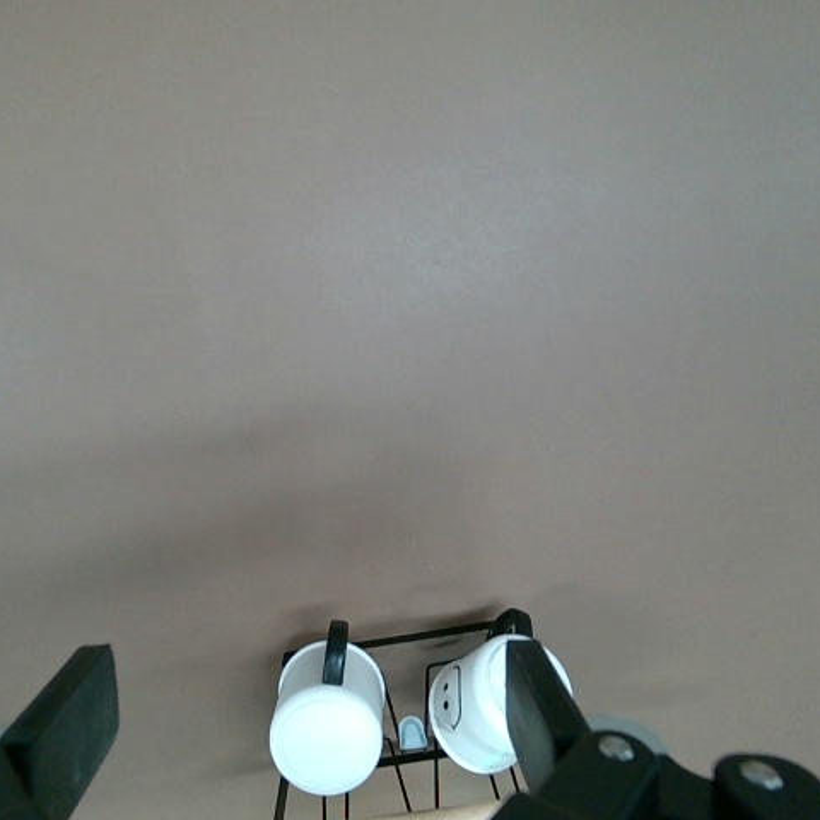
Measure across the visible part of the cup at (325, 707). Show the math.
Physical size: about 8.2 cm
Edges: (277, 704), (381, 711)
Size in pixels = sqrt((381 - 277)^2 + (711 - 704)^2) = 104 px
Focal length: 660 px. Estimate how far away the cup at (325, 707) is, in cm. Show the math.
Distance = focal length * physical size / size in pixels = 660 * 8.2 / 104 = 52.0 cm
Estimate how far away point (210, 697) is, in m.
0.65
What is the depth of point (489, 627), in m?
0.64
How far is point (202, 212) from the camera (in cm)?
58.8
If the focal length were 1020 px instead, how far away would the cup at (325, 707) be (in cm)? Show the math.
Distance = focal length * physical size / size in pixels = 1020 * 8.2 / 104 = 80.4 cm
